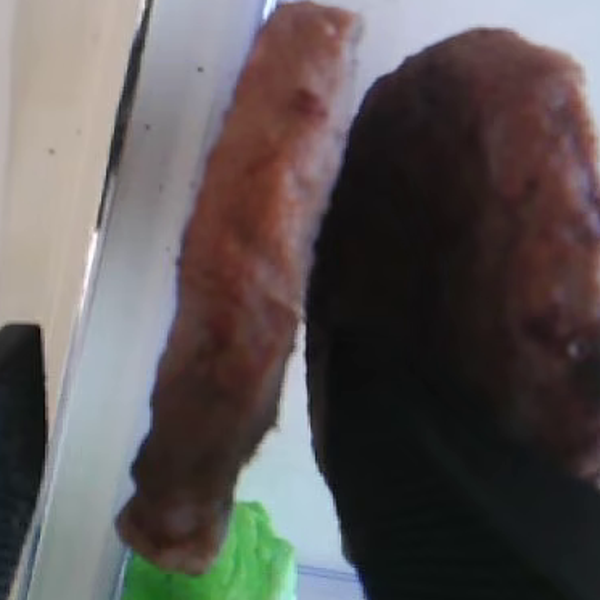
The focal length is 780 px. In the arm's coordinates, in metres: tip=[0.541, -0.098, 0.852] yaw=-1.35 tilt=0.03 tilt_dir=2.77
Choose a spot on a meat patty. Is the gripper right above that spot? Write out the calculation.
Meat patty: at (272, 166)
Spot straight below the gripper: (186, 376)
Gap right in the image: about 0.011 m
Gap up in the image: about 0.040 m
Image right, in the arm's axes = (cos(yaw), sin(yaw)) = (cos(-1.35), sin(-1.35)) = (0.219, -0.976)
Image up, in the arm's axes = (-sin(yaw), cos(yaw)) = (0.976, 0.219)
Move = gap right * image right + gap up * image up = 0.011 * (0.219, -0.976) + 0.040 * (0.976, 0.219) = (0.041, -0.002) m
Target = tip + move = (0.541, -0.098) + (0.041, -0.002) = (0.582, -0.100) m
Distance to move = sqrt(0.041^2 + (-0.002)^2) = 0.041 m
Lined up (within 0.02 m)? 0.041 >= 0.02, so no
